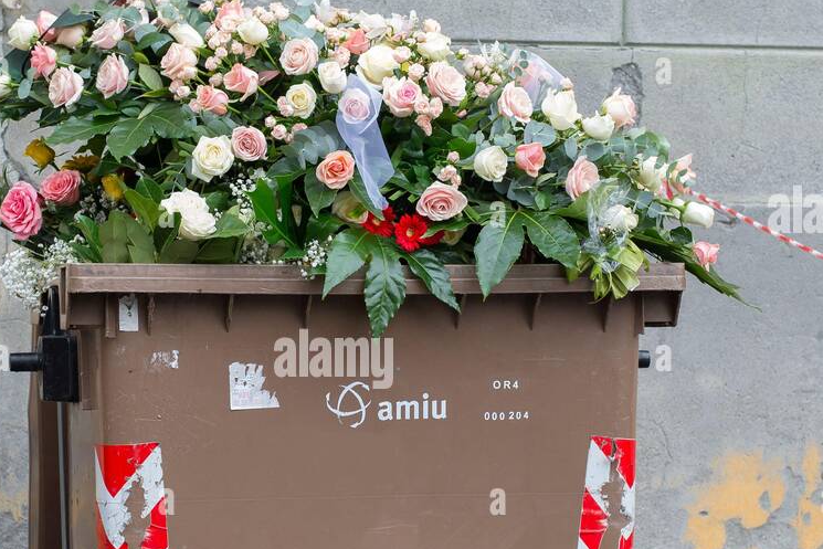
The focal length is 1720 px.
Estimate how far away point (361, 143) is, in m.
3.754
